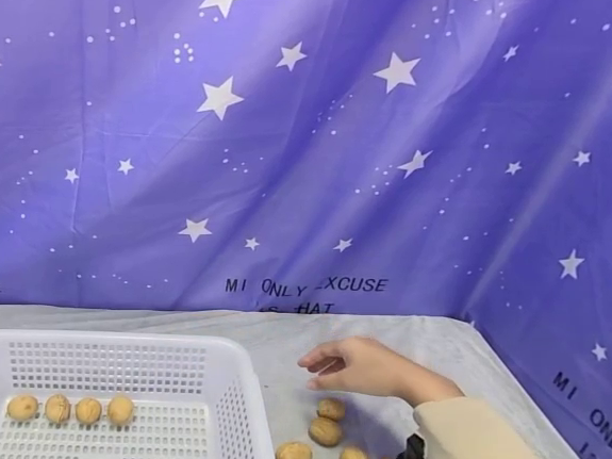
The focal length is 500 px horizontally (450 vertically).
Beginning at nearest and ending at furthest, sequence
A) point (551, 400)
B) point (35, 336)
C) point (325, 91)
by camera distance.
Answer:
point (35, 336)
point (325, 91)
point (551, 400)

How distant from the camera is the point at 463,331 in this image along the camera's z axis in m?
0.881

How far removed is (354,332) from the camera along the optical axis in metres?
0.796

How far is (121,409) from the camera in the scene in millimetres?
561

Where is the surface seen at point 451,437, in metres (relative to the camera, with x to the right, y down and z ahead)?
(0.116, 0.192, 0.456)

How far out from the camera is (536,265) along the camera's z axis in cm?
80.1

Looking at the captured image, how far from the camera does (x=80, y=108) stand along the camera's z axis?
0.575 m

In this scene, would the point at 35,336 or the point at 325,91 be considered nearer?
the point at 35,336

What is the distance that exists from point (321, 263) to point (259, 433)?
13.12 inches

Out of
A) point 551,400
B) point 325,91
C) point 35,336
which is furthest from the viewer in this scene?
point 551,400

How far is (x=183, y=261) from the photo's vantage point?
28.23 inches

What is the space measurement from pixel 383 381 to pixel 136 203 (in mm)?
364

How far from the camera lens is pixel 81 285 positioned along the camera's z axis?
702 millimetres

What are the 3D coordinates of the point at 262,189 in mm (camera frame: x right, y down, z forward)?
(-57, -59, 686)

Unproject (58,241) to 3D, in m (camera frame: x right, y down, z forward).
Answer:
(-0.334, 0.016, 0.625)

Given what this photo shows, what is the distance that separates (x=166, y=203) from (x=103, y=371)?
25.6 centimetres

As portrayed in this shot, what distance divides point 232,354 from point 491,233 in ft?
1.471

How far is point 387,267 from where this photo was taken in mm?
828

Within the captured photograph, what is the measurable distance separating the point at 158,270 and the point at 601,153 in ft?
1.898

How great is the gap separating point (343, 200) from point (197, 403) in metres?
0.358

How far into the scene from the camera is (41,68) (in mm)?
516
